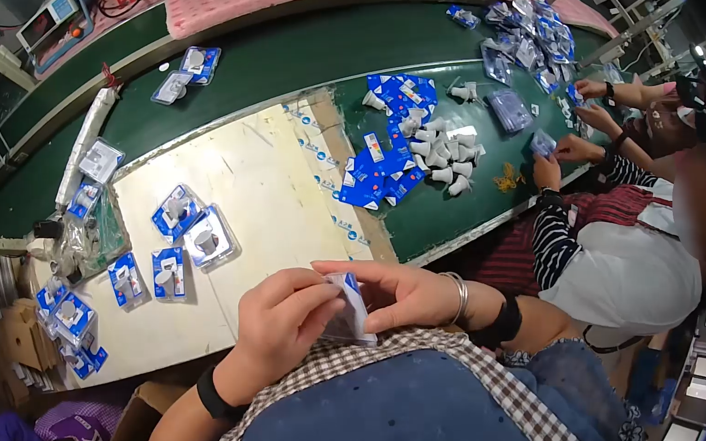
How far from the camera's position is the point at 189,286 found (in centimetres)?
44.1

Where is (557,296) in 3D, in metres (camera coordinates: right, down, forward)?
(0.365, 0.124, 0.388)

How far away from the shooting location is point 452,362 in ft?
0.574

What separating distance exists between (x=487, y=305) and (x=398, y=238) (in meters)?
0.281

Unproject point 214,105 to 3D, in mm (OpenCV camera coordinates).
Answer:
(-276, -241, 496)

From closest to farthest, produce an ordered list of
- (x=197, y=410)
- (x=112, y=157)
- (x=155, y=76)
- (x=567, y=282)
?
1. (x=197, y=410)
2. (x=567, y=282)
3. (x=112, y=157)
4. (x=155, y=76)

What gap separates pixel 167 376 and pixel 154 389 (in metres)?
0.046

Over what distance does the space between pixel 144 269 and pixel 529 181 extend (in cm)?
90.1

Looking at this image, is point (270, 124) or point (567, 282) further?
point (270, 124)

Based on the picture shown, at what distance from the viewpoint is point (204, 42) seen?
1.571 ft

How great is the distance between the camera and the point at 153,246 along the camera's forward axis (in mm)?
432

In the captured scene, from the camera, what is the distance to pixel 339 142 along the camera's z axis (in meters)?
0.530

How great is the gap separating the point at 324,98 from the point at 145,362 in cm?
65.6

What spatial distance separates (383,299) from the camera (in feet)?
0.968

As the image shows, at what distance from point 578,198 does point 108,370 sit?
114.6 cm

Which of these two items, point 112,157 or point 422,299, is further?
point 112,157

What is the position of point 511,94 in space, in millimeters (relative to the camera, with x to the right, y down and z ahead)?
(430, -334, 614)

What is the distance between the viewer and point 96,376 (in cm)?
35.8

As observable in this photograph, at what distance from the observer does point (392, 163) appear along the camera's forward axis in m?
0.525

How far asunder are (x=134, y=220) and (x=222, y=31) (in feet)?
1.513

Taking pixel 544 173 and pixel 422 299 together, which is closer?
pixel 422 299

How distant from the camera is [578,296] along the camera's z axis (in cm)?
36.6

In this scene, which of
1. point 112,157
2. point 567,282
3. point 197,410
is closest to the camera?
point 197,410
